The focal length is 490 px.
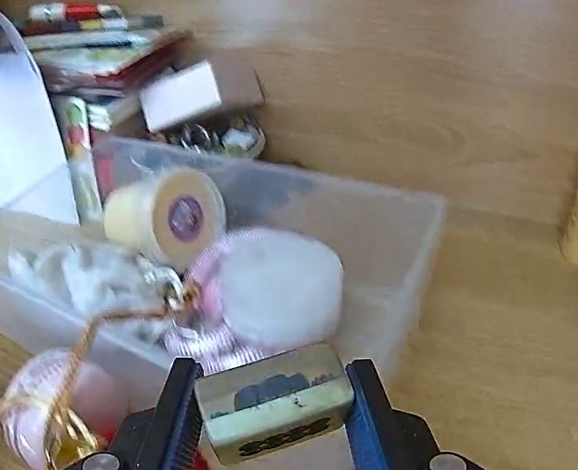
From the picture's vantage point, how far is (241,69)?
0.381 m

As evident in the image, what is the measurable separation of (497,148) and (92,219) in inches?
12.92

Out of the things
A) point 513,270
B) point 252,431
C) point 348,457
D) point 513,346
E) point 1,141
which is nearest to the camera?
point 252,431

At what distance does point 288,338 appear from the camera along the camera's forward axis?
0.780 ft

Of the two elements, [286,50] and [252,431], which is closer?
[252,431]

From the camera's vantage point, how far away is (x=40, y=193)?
0.307 m

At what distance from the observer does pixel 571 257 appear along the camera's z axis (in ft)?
1.114

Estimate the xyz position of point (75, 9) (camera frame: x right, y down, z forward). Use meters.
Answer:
(-0.192, -0.209, 0.378)

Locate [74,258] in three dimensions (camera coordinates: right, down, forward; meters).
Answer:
(-0.122, 0.013, 0.257)

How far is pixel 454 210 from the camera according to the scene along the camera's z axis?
404mm

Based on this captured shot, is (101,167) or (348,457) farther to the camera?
(101,167)

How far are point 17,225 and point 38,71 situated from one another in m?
0.117

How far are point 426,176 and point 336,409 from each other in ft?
1.083

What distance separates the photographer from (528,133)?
1.142 feet

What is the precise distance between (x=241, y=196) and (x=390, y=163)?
0.146m

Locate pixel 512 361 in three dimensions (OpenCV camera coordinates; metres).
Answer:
(0.138, 0.076, 0.269)

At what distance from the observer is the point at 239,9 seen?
37.5 centimetres

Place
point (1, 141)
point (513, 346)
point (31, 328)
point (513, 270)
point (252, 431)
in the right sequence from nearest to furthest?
1. point (252, 431)
2. point (31, 328)
3. point (513, 346)
4. point (513, 270)
5. point (1, 141)

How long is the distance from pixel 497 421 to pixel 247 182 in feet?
0.704

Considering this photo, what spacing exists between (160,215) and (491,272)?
236 mm

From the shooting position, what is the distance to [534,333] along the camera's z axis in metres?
0.286

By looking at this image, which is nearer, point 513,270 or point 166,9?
point 513,270

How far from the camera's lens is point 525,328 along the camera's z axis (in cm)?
29.0
